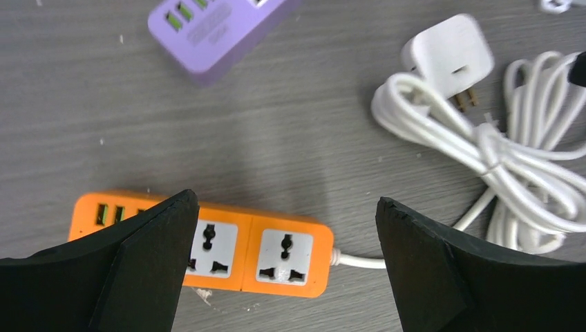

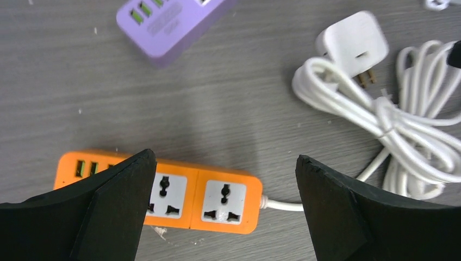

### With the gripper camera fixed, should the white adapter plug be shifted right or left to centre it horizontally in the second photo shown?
Left

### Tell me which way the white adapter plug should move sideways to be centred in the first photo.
Left

